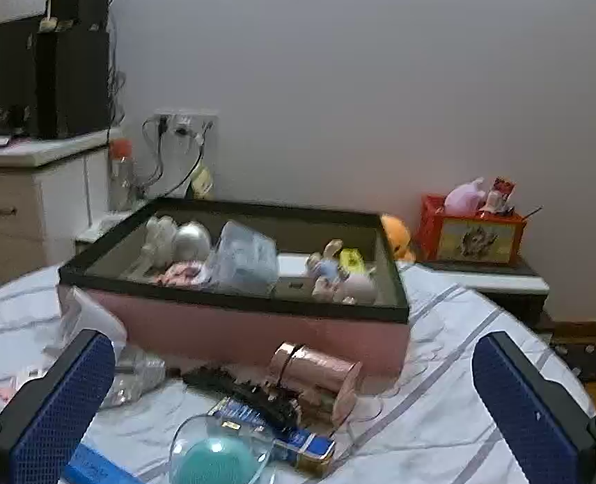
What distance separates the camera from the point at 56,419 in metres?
0.07

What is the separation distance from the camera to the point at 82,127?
48.56 inches

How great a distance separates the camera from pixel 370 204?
4.767 feet

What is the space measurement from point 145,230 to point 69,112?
0.95 metres

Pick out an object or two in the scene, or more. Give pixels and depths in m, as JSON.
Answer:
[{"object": "red crate", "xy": [470, 235], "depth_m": 1.242}, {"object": "teal disc", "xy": [219, 478], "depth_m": 0.184}, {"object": "white desk", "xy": [21, 155], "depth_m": 0.950}, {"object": "blue-and-gold packet", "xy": [299, 444], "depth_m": 0.226}, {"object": "black strip", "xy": [244, 391], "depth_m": 0.260}, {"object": "pink cylinder", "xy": [317, 367], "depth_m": 0.255}]

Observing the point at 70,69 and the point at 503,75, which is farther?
the point at 503,75

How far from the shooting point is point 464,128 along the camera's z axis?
4.371ft

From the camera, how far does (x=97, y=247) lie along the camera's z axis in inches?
14.43

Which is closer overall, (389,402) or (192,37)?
(389,402)

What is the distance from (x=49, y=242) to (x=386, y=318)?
108.5 cm

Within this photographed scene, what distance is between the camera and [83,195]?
3.999ft

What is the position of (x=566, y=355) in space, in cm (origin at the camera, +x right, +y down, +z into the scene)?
(103.7, 45.7, 139.0)

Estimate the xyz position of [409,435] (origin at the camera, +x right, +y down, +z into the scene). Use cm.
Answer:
(7.0, 12.2, 24.4)

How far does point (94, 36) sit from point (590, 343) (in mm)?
2212

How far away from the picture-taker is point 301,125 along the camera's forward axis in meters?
1.39

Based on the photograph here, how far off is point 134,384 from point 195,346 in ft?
0.20

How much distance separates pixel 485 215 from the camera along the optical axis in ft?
4.09
